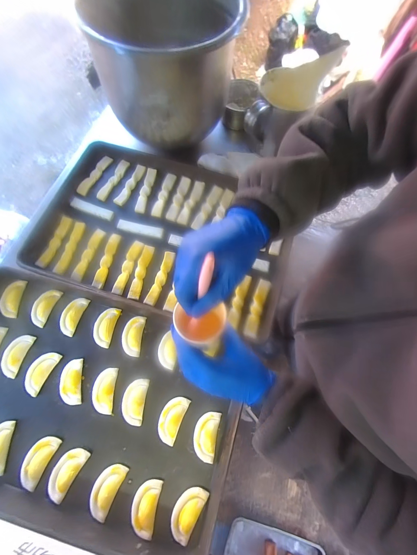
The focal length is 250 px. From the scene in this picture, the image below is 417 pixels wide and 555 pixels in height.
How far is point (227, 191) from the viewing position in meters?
0.653

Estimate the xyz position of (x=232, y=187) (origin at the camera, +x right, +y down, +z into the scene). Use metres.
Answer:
(0.062, -0.237, 0.660)

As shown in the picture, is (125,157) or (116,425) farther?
(125,157)

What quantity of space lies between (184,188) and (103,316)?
1.253 ft

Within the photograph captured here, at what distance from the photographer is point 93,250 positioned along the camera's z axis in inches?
24.07

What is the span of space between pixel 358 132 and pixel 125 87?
1.518 ft

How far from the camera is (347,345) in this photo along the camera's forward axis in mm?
250

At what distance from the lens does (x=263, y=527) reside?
3.343 feet

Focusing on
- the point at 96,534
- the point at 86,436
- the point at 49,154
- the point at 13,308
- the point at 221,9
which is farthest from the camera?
the point at 49,154

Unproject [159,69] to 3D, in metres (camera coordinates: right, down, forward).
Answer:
(-0.091, -0.388, 0.466)

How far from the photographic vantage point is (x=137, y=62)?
450 millimetres

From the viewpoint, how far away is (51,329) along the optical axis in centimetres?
55.1

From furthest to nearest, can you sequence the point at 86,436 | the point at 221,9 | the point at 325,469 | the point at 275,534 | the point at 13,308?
the point at 275,534 > the point at 221,9 > the point at 13,308 > the point at 86,436 > the point at 325,469

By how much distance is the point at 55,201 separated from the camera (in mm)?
615

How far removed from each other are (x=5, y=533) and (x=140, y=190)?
2.295 ft

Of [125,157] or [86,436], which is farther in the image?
[125,157]

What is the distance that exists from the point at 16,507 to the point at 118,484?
0.534 feet

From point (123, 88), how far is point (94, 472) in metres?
0.753

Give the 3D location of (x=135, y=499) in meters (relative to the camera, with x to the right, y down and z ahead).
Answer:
(-0.130, 0.397, 0.448)

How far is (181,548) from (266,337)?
15.41 inches

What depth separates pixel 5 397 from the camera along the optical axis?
1.659 ft

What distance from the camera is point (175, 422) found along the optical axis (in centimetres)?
49.4
